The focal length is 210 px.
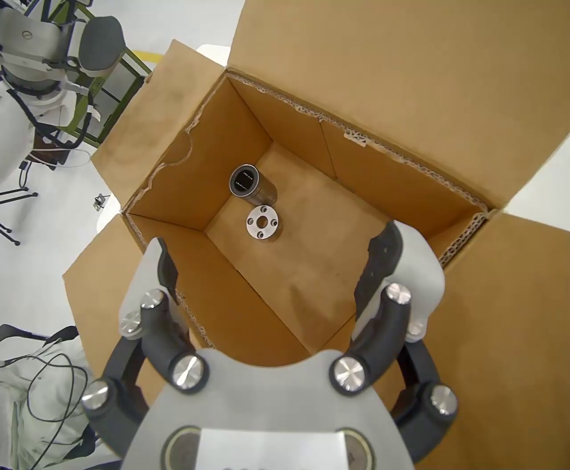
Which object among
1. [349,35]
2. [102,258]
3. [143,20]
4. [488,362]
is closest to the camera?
[488,362]

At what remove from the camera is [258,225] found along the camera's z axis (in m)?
0.34

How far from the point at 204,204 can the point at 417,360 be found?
35.4 cm

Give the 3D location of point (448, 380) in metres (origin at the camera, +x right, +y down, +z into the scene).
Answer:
(0.097, 0.086, 0.110)

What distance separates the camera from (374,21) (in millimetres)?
142

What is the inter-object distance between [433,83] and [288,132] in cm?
18.5

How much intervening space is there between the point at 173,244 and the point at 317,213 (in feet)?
0.70

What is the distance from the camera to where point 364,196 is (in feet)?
0.96

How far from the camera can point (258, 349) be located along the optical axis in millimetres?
232

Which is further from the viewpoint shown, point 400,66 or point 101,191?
point 101,191

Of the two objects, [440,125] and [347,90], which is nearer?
[440,125]

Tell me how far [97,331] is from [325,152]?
0.33 m

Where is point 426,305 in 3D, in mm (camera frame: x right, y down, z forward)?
(54, 28, 73)

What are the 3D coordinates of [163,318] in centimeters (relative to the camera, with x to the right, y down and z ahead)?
(-4.1, 3.3, 7.5)

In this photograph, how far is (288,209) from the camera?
0.35 meters

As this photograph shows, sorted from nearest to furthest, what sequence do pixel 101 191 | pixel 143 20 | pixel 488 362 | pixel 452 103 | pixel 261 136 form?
pixel 488 362
pixel 452 103
pixel 261 136
pixel 101 191
pixel 143 20

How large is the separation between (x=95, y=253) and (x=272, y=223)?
0.785ft

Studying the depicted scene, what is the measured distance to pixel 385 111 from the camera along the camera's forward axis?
150 mm

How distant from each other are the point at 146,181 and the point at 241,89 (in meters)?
0.17

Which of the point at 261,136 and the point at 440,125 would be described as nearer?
the point at 440,125

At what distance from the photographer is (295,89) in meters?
0.19

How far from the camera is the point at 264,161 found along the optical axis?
15.27 inches

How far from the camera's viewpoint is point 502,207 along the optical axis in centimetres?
12.1
